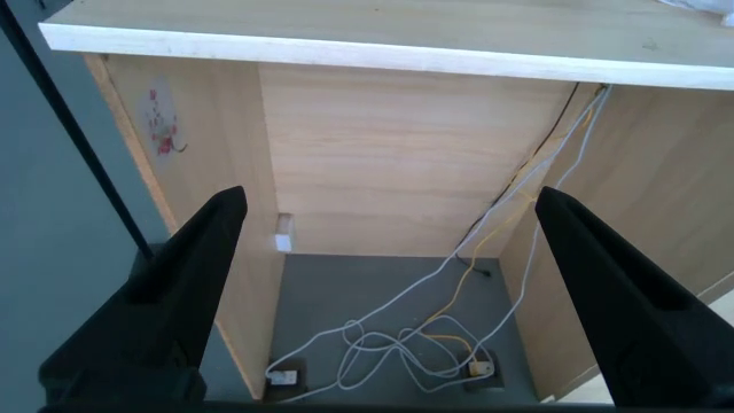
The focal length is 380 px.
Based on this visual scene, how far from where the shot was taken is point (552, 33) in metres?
0.288

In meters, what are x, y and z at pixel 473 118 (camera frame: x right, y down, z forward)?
(0.246, -0.223, 0.921)

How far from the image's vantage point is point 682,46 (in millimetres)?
289

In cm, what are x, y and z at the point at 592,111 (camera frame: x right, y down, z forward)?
(50.0, -22.7, 87.6)

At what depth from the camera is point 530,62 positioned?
0.259 metres

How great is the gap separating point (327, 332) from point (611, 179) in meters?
0.826

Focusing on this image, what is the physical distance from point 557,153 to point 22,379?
1.499 m

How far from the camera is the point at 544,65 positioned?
0.261m

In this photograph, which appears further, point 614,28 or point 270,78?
point 270,78

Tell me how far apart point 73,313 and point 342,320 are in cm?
77.6

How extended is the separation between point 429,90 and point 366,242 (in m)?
0.565

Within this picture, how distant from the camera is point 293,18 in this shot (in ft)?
0.891

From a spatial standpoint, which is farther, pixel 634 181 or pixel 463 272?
pixel 463 272

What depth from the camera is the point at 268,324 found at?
3.460 ft

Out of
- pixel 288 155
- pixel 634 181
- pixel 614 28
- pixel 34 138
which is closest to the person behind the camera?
pixel 614 28

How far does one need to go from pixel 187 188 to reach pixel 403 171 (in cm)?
66.6

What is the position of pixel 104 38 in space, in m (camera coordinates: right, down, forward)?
(-0.167, -0.110, 0.245)

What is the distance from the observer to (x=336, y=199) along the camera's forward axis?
110.5 centimetres

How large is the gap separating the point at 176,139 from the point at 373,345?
88.0 cm

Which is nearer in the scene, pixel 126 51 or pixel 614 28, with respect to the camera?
pixel 126 51

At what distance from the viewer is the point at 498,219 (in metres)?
1.191

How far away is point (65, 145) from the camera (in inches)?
58.43

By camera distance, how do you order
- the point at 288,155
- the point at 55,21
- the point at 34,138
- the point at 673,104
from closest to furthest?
the point at 55,21 → the point at 673,104 → the point at 288,155 → the point at 34,138
